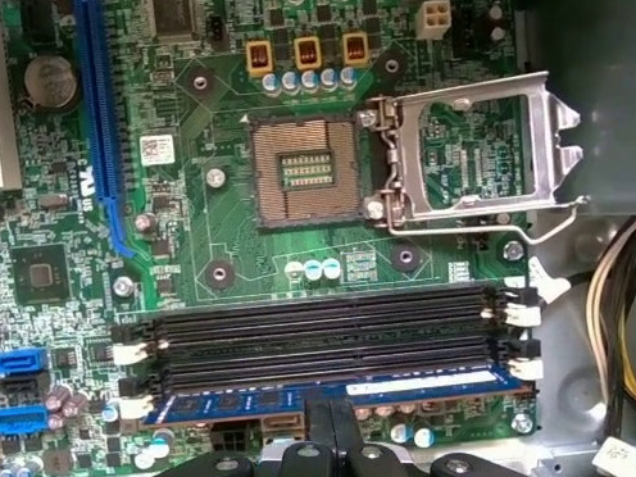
[request] How much is the width of the CPU socket in centimeters?
[reply] Approx. 4.0 centimeters.
[request] How far would I have to move to get from the ram seen at [266, 403] to the CPU socket seen at [304, 169] in a straight line in centimeters?
[reply] Approx. 9.0 centimeters.
